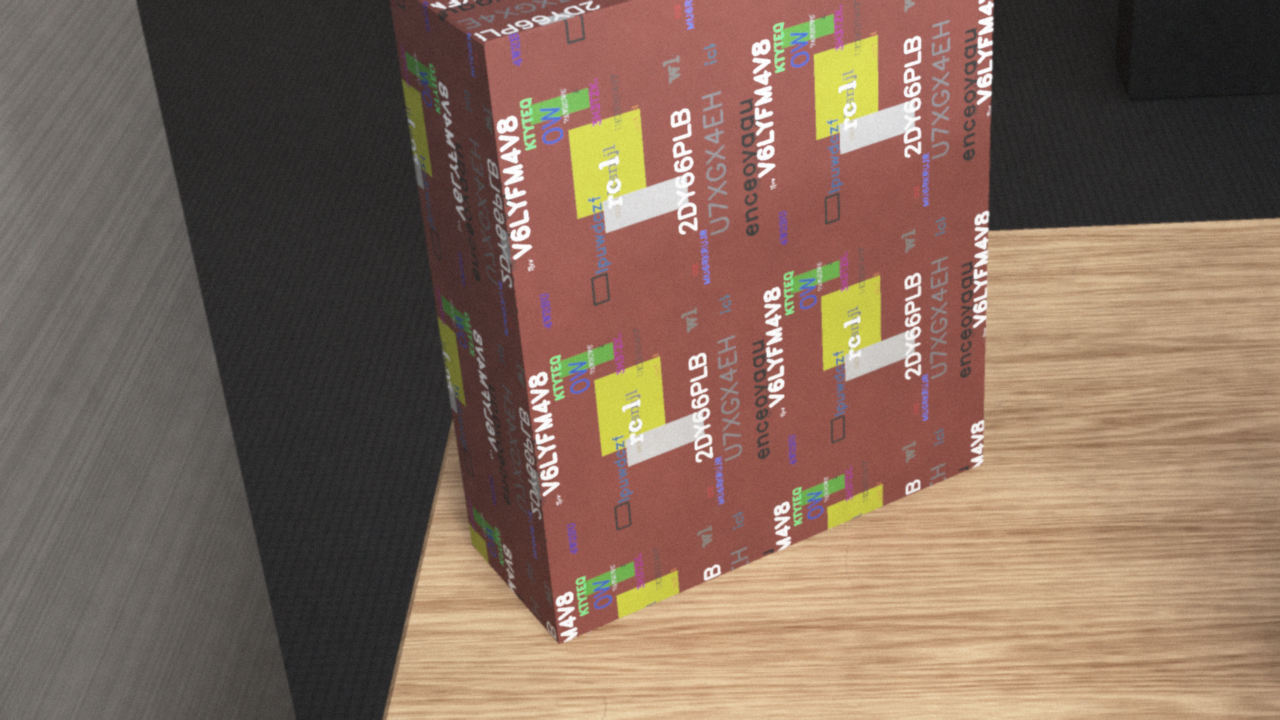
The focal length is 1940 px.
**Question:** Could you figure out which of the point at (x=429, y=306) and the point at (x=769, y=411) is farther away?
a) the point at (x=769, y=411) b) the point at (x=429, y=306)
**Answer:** b

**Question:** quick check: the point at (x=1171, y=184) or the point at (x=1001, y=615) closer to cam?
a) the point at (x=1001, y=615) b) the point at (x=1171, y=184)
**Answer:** a

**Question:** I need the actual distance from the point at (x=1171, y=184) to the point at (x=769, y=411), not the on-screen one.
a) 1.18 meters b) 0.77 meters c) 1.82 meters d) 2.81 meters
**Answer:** c

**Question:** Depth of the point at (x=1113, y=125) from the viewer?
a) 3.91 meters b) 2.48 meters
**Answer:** b

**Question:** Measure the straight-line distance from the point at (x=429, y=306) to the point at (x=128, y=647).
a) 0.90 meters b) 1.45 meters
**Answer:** b

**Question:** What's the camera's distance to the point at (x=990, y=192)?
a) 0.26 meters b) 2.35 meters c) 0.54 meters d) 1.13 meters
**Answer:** b

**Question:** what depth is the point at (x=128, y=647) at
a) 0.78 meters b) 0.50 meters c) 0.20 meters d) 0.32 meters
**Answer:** a

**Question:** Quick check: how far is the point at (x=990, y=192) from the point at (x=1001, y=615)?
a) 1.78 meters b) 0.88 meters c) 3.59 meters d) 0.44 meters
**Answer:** a

